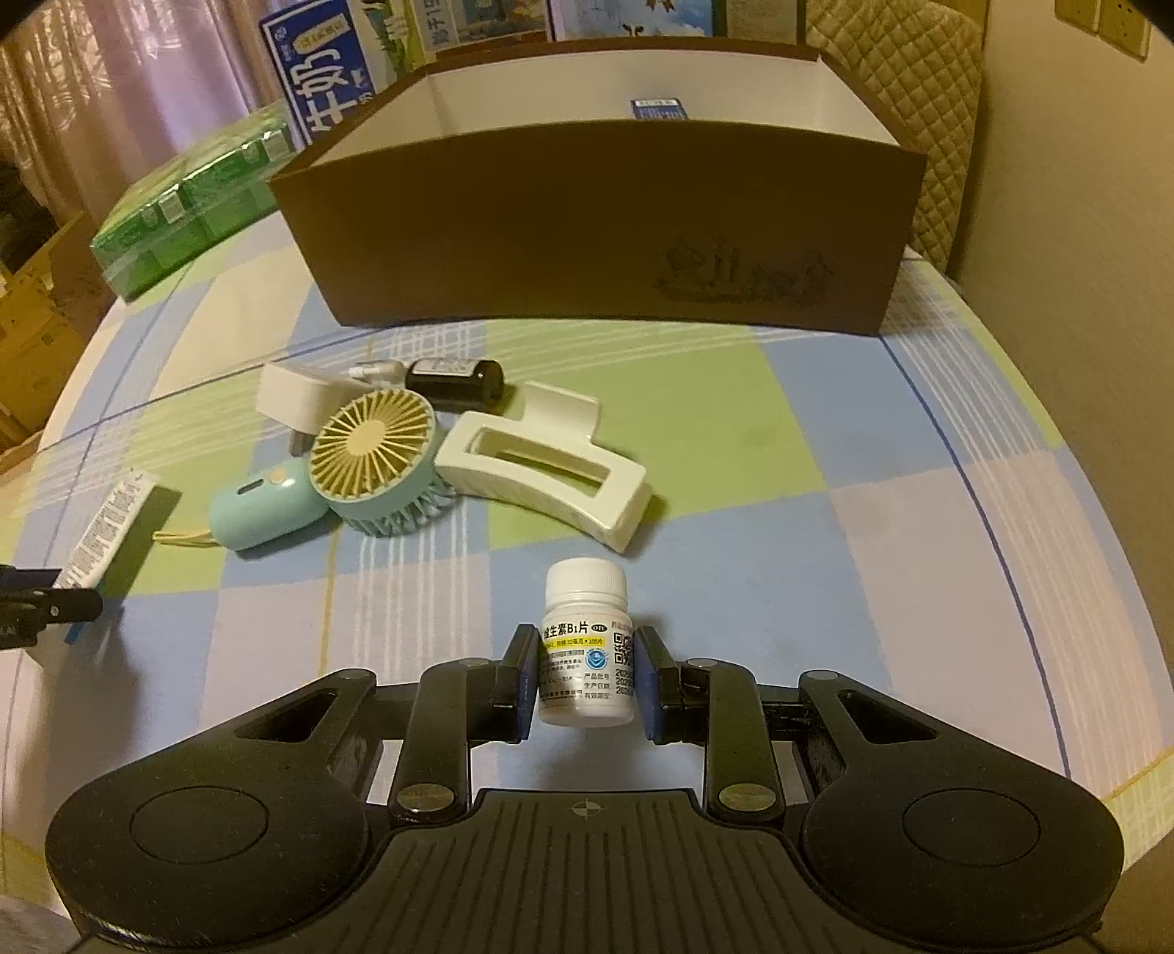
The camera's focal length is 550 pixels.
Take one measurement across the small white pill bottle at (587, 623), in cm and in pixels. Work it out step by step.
Actual size ≈ 4.4 cm
Edges: (587, 558), (587, 727)
Apparent size = 727 - 558 = 169 px
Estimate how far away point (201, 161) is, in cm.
40.3
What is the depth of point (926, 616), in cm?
18.7
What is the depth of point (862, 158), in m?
0.184
